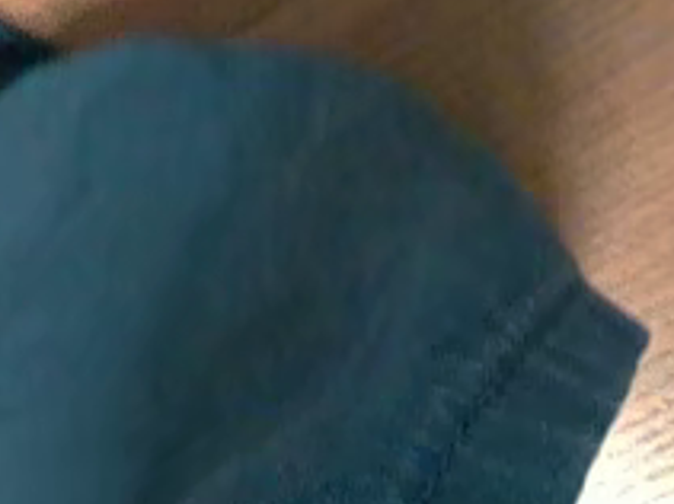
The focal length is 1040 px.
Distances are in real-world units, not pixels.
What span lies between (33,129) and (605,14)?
0.509ft

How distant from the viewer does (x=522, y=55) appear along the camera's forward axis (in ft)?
0.815

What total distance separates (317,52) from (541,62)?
5.4 cm

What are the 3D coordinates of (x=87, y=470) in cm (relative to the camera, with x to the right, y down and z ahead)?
(-6.9, 6.2, 29.3)

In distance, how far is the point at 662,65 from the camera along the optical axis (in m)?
0.241

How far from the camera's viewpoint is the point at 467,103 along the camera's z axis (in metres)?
0.252

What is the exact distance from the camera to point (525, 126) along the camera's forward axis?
24.9 centimetres

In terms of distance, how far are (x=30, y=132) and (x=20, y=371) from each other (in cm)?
6.8

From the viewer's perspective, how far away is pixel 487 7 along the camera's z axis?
25.0cm

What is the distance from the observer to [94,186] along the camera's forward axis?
288 millimetres

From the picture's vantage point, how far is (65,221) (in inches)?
11.53

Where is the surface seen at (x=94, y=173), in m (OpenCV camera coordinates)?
(-0.064, -0.020, 0.287)

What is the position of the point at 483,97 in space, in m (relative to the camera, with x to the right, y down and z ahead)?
(0.036, -0.037, 0.251)

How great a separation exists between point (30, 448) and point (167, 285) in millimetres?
70

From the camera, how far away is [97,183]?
28.7 centimetres

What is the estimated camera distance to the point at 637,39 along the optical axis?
24.2 cm
